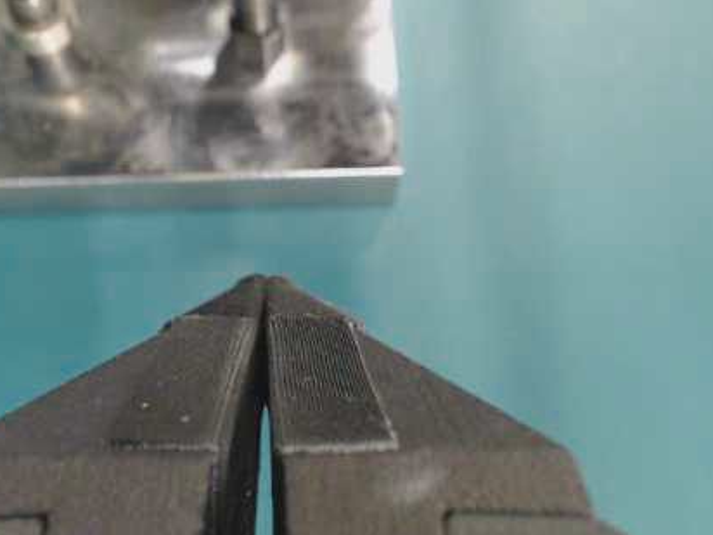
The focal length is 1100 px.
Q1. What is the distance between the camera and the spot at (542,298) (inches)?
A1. 12.6 in.

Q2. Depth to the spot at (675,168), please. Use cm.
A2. 33.6 cm.

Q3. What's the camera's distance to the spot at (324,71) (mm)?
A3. 321 mm.

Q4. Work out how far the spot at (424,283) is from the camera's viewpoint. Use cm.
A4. 31.9 cm.

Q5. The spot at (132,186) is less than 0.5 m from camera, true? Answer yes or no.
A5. Yes.

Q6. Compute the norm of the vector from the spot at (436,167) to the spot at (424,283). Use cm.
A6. 3.7 cm.

